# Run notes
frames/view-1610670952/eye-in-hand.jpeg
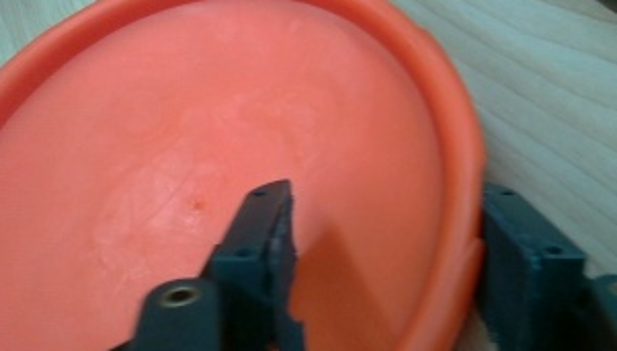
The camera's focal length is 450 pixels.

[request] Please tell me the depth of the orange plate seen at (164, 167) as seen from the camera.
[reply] 0.115 metres.
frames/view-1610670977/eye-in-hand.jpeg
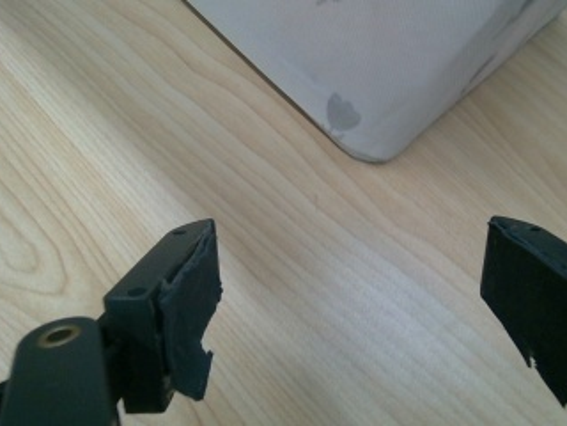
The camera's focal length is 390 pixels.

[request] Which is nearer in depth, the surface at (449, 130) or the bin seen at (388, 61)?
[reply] The bin seen at (388, 61).
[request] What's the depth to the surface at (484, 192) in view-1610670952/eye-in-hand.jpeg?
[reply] 0.085 metres.
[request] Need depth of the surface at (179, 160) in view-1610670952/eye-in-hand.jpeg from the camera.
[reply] 0.115 metres.
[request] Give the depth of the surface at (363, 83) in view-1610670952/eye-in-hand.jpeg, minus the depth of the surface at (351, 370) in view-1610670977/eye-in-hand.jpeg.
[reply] -0.046 metres.
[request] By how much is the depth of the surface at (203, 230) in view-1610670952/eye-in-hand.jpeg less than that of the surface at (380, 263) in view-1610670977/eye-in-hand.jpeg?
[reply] 0.073 metres.
